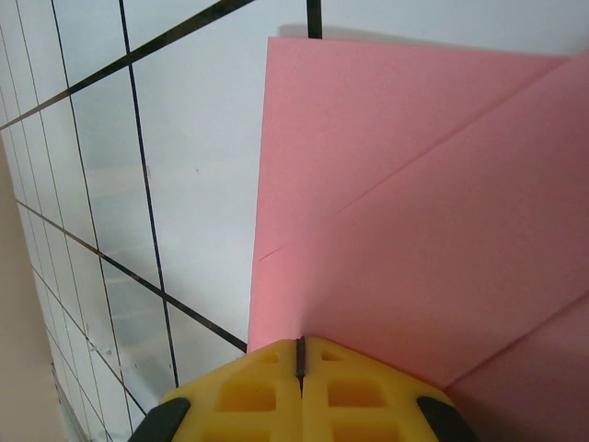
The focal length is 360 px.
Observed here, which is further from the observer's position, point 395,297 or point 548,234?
point 395,297

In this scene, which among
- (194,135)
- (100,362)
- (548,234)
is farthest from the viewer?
(100,362)

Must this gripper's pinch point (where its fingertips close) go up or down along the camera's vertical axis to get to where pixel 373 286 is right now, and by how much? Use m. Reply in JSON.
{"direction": "up", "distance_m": 0.022}

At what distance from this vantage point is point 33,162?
1.154 ft

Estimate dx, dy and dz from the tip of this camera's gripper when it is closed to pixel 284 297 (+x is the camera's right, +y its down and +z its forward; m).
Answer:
(-0.005, -0.015, 0.004)

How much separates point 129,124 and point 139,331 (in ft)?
0.38

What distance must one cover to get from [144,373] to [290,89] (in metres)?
0.20

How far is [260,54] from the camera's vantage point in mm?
86

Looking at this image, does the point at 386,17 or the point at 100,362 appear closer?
the point at 386,17

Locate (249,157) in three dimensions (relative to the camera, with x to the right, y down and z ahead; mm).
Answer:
(-12, -18, 97)

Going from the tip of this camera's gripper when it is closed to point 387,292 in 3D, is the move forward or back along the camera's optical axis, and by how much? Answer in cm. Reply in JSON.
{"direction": "back", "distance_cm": 2.0}

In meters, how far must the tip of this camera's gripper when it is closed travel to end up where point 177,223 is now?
0.07

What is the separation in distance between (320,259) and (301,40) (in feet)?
0.16

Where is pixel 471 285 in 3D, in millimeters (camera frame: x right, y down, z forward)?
(30, 10, 60)

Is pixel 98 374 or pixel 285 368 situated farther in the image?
pixel 98 374

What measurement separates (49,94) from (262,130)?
0.784ft

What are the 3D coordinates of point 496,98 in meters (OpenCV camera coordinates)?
(0.029, -0.018, 0.052)

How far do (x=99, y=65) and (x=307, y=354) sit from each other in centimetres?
16.2

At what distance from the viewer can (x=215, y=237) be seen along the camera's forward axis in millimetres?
119

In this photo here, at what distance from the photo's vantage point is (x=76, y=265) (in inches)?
11.72

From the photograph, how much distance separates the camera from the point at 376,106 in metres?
0.07

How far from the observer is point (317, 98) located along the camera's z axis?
0.08 meters

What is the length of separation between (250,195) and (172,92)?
0.05m

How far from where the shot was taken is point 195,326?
14.6cm

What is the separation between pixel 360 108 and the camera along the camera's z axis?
0.07m

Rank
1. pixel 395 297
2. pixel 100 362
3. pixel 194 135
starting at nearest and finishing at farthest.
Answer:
pixel 395 297 → pixel 194 135 → pixel 100 362

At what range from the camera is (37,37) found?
24.3 cm
